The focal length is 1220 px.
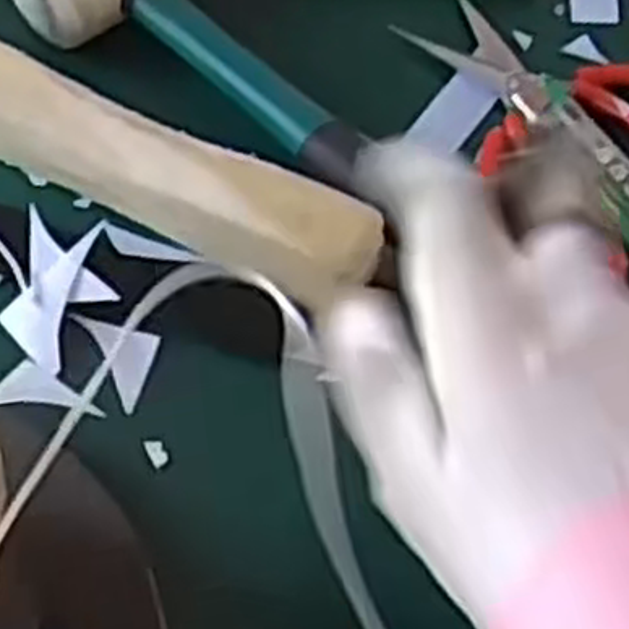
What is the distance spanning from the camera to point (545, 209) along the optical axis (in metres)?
0.290

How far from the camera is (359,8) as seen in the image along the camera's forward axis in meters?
0.518

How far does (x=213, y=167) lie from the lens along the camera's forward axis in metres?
0.422

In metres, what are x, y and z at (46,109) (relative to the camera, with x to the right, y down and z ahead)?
(-0.096, -0.073, 0.434)

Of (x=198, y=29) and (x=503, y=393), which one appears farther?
(x=198, y=29)

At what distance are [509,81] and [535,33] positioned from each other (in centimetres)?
4.0

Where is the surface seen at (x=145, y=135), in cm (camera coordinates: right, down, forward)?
(-5.9, -6.3, 42.7)

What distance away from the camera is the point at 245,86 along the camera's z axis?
0.466 m

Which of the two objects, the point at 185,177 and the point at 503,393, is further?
the point at 185,177

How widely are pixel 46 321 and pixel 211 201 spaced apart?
2.82 inches

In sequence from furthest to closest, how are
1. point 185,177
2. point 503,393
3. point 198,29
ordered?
point 198,29 > point 185,177 > point 503,393

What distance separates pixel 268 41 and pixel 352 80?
3.9 centimetres

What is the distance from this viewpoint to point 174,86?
0.486 metres

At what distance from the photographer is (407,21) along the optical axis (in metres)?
0.514

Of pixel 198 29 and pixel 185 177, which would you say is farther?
pixel 198 29

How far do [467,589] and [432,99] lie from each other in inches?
10.70

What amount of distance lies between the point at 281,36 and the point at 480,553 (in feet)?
0.991

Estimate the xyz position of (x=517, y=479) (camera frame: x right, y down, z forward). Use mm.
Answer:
(43, 34, 257)

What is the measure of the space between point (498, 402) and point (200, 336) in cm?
18.8

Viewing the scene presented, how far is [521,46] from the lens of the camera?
0.517 meters

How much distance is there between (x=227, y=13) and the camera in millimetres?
509

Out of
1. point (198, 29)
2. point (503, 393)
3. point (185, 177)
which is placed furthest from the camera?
point (198, 29)

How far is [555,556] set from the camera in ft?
0.826
